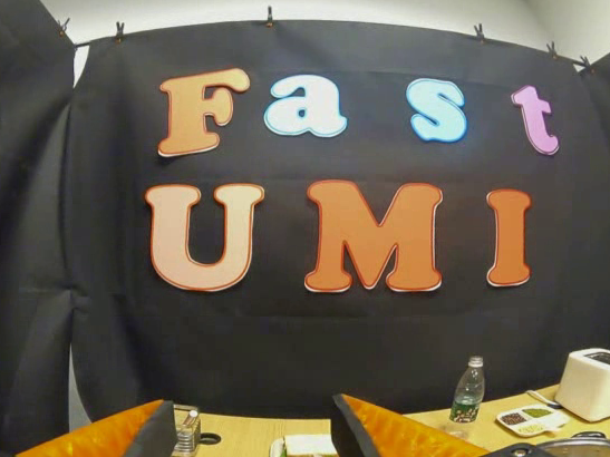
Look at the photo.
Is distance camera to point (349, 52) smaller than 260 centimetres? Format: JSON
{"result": true}
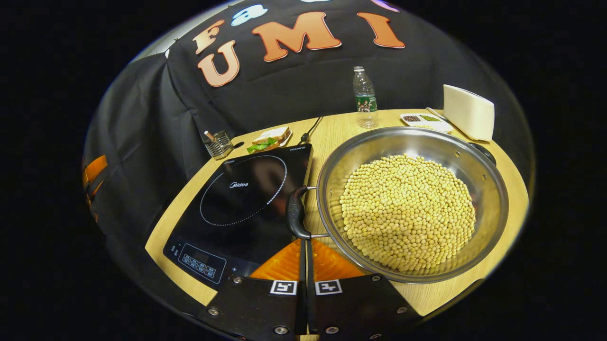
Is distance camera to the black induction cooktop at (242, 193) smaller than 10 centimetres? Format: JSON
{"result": false}
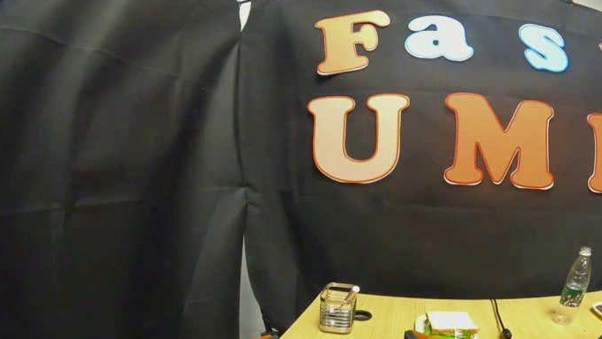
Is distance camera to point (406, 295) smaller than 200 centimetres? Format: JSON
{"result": true}
